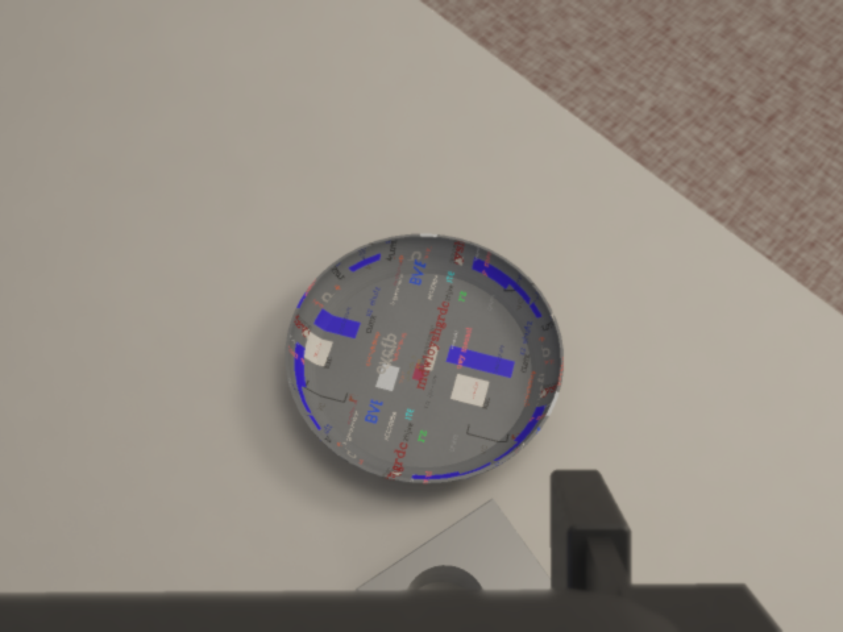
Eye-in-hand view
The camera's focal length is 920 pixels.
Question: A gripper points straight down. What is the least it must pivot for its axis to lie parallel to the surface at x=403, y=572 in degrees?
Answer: 90 deg

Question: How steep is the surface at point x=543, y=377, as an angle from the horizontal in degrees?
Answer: 46 deg

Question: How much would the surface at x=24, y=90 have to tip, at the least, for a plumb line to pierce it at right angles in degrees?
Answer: 0 deg

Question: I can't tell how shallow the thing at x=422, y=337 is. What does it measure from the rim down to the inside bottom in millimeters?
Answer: 11 millimetres

